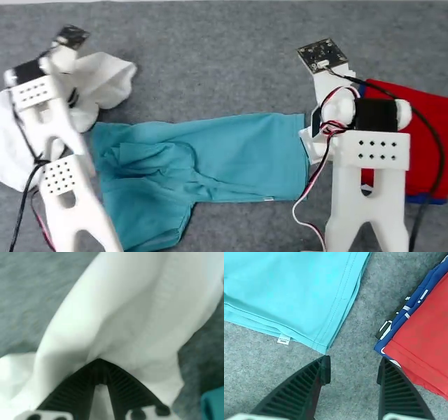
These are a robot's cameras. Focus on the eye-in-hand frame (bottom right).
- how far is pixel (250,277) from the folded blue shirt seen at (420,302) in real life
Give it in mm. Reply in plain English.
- Around 204 millimeters, point to point.
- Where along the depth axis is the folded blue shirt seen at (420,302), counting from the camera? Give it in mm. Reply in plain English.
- Close to 211 millimeters.
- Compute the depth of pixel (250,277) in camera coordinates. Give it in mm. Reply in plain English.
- Depth: 226 millimeters.
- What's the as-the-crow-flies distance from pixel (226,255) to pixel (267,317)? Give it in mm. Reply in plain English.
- About 85 millimeters.
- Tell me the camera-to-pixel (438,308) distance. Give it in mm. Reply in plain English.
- Pixel (438,308) sits about 200 millimeters away.
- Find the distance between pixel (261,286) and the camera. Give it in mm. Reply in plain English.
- Close to 229 millimeters.
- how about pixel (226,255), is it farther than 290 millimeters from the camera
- no
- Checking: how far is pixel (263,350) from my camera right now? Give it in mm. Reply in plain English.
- The camera is 250 millimeters from pixel (263,350).
